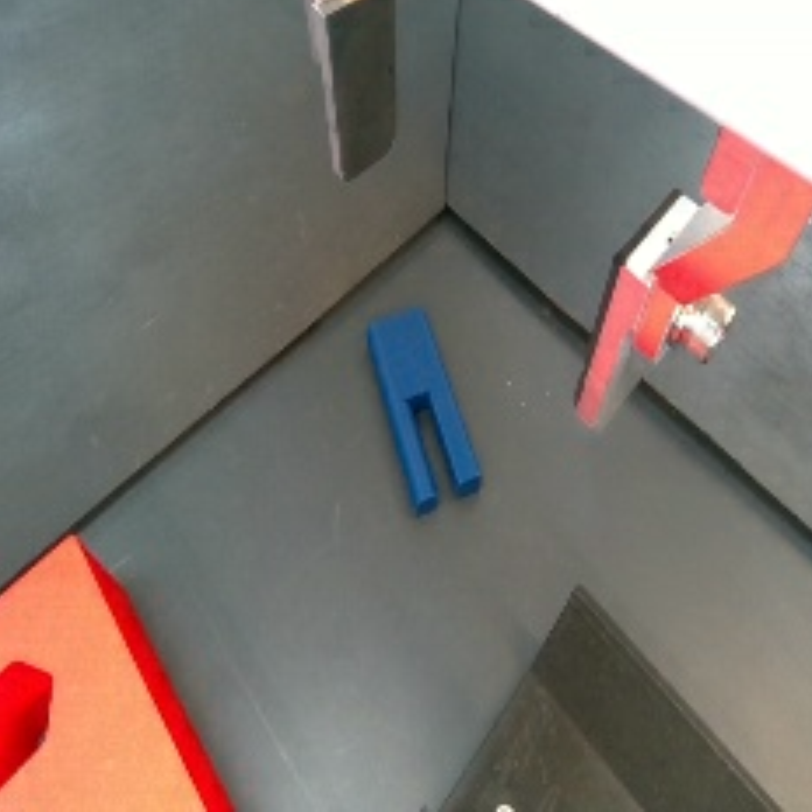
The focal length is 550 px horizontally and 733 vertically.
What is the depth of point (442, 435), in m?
0.312
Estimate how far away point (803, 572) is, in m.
0.291
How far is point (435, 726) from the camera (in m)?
0.256
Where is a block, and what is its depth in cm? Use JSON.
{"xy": [411, 376], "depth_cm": 33.1}
